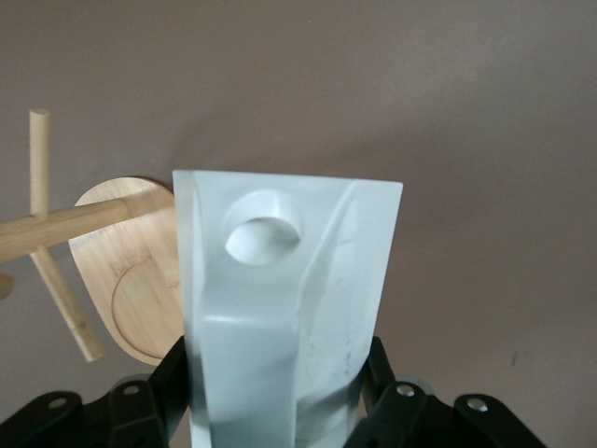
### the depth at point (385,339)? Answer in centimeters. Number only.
43.2

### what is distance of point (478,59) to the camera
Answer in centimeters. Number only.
38.7

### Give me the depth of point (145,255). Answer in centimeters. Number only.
38.9

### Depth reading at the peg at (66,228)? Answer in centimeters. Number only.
27.2

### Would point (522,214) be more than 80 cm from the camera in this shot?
No

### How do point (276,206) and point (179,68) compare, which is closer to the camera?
point (276,206)

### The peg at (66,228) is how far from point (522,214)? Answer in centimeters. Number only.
46.0

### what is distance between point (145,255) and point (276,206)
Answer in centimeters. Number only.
32.0

